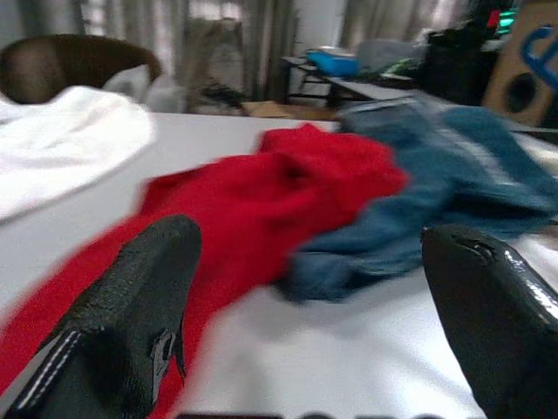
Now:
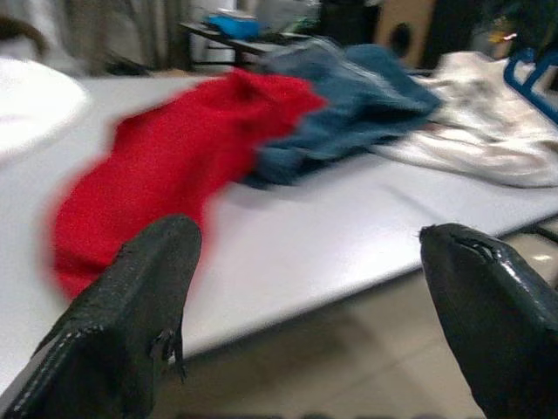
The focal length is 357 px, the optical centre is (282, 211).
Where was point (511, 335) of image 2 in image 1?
on the gripper
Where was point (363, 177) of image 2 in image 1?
hidden
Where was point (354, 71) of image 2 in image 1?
[451, 140]
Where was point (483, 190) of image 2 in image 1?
out of view
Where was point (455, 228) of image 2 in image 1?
on the gripper
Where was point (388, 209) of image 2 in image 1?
hidden
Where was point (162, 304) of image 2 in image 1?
on the gripper
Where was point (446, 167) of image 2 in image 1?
out of view
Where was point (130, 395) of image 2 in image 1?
on the gripper
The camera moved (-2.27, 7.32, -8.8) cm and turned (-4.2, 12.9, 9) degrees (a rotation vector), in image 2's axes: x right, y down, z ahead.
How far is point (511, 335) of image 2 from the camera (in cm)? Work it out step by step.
Same point in image 1: it moves with the camera, so can't triangulate
Depth by eye ~ 6.3 cm
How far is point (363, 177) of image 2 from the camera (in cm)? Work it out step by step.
Same point in image 1: hidden, so can't triangulate
Depth by eye ~ 39.5 cm
